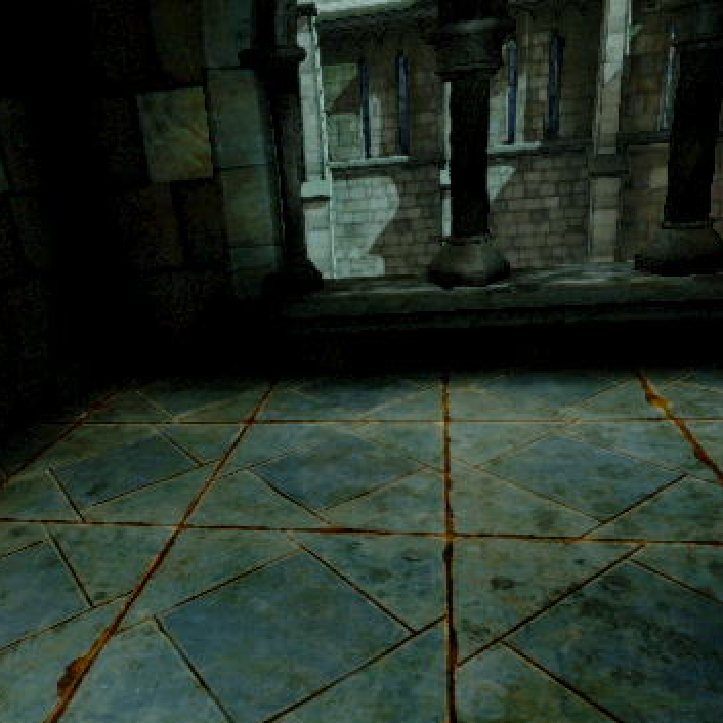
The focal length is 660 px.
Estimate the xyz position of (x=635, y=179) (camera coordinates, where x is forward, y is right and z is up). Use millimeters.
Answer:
(17875, 6800, 4511)

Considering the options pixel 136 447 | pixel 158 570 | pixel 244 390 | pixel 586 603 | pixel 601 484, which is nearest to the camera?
pixel 586 603

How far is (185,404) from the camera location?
3.18 meters

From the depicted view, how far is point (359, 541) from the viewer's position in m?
1.97

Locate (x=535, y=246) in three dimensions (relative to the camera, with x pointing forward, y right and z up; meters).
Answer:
(18.44, 4.53, 2.98)

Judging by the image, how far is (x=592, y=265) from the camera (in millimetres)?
3589

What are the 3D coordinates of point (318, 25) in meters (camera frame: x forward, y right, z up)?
(17.33, -1.19, 8.47)

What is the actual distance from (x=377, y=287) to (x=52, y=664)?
2.41 m

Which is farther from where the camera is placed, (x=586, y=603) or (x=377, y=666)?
(x=586, y=603)

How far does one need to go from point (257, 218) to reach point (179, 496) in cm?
160

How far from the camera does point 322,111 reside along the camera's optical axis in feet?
58.5

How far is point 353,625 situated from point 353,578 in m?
0.19

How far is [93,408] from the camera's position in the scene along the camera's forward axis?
3194 mm

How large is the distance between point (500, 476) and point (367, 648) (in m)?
0.96

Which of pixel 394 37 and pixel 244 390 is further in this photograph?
pixel 394 37

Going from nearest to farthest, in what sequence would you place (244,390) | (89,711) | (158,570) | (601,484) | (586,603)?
(89,711) → (586,603) → (158,570) → (601,484) → (244,390)

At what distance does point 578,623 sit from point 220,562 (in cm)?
99

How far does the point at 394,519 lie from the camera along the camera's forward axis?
2.09 meters

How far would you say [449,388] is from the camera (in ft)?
10.4

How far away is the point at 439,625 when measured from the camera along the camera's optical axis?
1.61 m

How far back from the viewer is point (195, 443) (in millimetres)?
2724

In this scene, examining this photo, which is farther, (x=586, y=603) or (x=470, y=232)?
(x=470, y=232)

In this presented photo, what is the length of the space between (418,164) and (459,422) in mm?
16393
